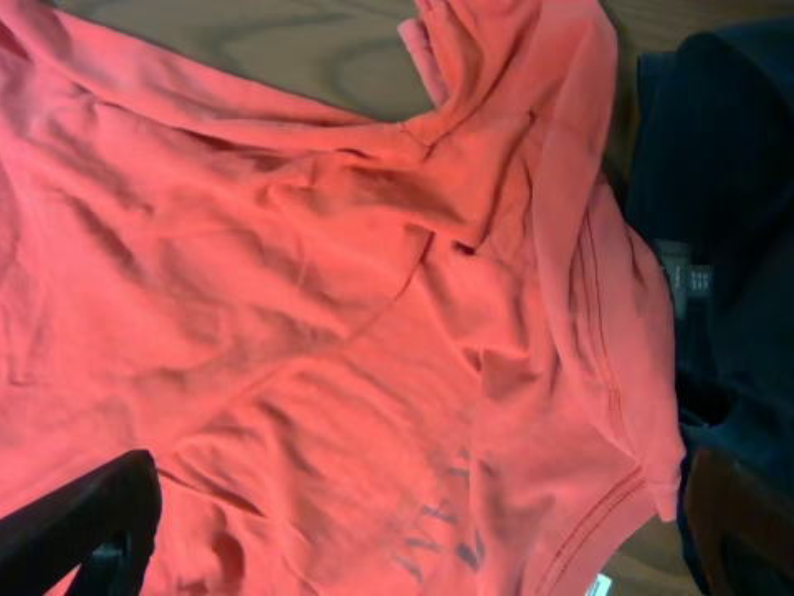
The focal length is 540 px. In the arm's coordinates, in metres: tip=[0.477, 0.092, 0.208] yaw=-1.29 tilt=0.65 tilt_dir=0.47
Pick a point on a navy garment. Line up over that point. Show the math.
Navy garment: pixel (793, 163)
Going straight down, the gripper lands at: (474, 436)
Gap right in the image ≈ 0.146 m
Gap up in the image ≈ 0.121 m
Image right, in the arm's axes = (cos(yaw), sin(yaw)) = (cos(-1.29), sin(-1.29)) = (0.277, -0.961)
Image up, in the arm's axes = (-sin(yaw), cos(yaw)) = (0.961, 0.277)
Move = gap right × image right + gap up × image up = 0.146 × (0.277, -0.961) + 0.121 × (0.961, 0.277) = (0.157, -0.107) m
Target = tip + move = (0.477, 0.092) + (0.157, -0.107) = (0.634, -0.015) m
Length of the move = √(0.157² + (-0.107)²) = 0.190 m
Lined up already (within 0.02 m)? 0.190 ≥ 0.02, so no
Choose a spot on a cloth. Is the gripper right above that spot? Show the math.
Cloth: pixel (248, 282)
Going straight down, the gripper lands at: (474, 436)
Gap right in the image ≈ -0.140 m
Gap up in the image ≈ 0.092 m
Image right, in the arm's axes = (cos(yaw), sin(yaw)) = (cos(-1.29), sin(-1.29)) = (0.277, -0.961)
Image up, in the arm's axes = (-sin(yaw), cos(yaw)) = (0.961, 0.277)
Move = gap right × image right + gap up × image up = -0.140 × (0.277, -0.961) + 0.092 × (0.961, 0.277) = (0.050, 0.160) m
Target = tip + move = (0.477, 0.092) + (0.050, 0.160) = (0.527, 0.252) m
Length of the move = √(0.050² + 0.160²) = 0.168 m
Lined up (within 0.02 m)? 0.168 ≥ 0.02, so no
